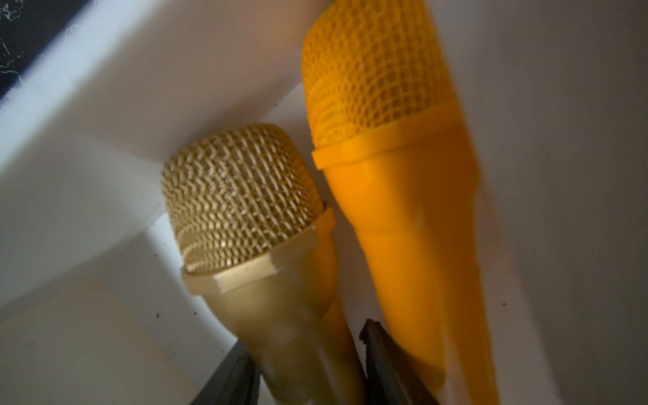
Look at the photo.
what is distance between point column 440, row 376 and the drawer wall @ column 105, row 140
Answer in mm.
approx. 108 millimeters
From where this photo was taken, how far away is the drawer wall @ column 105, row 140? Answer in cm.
approx. 5.2 centimeters
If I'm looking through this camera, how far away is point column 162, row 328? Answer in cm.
approx. 11.2 centimeters
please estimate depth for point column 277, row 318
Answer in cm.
approx. 6.4 centimeters
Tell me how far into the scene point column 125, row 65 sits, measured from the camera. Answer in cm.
approx. 4.3 centimeters
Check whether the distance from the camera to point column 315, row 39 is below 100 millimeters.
yes
